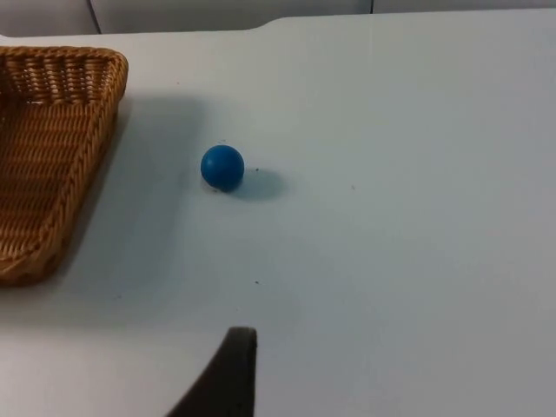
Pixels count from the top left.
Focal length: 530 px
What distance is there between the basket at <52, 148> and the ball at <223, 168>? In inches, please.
8
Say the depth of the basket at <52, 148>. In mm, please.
561
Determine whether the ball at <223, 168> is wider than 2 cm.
Yep
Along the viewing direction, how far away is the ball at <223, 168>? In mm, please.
500
